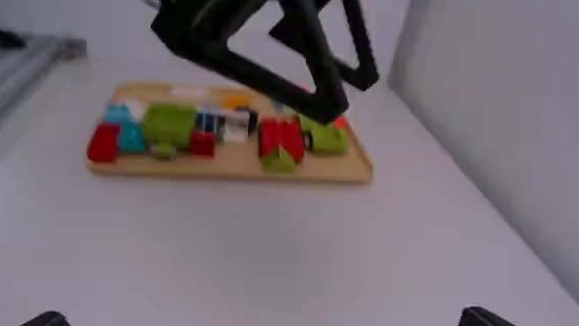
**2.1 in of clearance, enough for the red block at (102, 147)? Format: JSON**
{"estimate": true}

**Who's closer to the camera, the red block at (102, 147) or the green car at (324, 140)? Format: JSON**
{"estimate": "red block"}

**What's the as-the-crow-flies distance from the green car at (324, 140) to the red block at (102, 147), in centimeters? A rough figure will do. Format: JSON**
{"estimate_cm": 30}

